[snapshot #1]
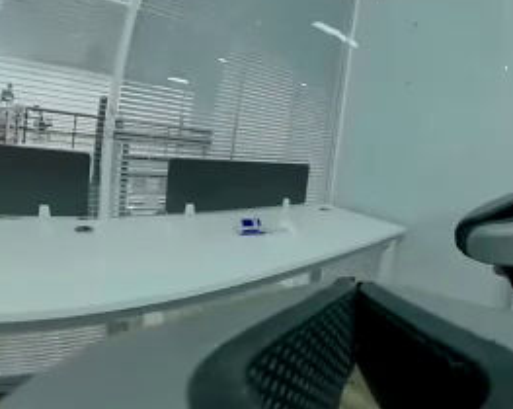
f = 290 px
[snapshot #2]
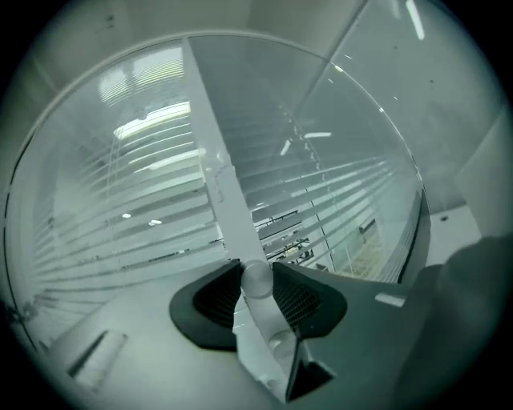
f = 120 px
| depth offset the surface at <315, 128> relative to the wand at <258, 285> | 0.13 m |
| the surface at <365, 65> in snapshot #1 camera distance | 1.51 m |
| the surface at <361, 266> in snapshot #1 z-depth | 1.47 m |
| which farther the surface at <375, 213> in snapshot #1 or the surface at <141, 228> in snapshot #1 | the surface at <375, 213> in snapshot #1 |
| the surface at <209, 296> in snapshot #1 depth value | 0.83 m |
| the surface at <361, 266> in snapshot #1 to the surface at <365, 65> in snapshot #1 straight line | 1.16 m |
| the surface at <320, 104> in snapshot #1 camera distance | 1.63 m |
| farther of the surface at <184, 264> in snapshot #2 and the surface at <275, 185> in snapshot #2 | the surface at <275, 185> in snapshot #2 |
